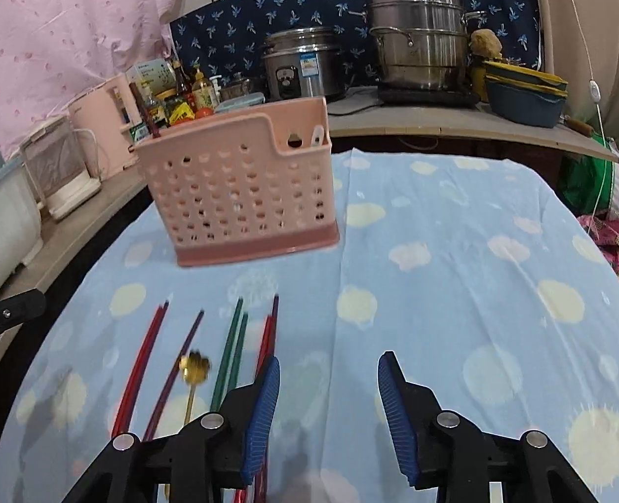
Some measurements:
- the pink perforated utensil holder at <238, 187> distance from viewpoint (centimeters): 27
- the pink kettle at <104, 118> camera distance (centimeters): 58
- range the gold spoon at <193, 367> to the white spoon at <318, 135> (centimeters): 24
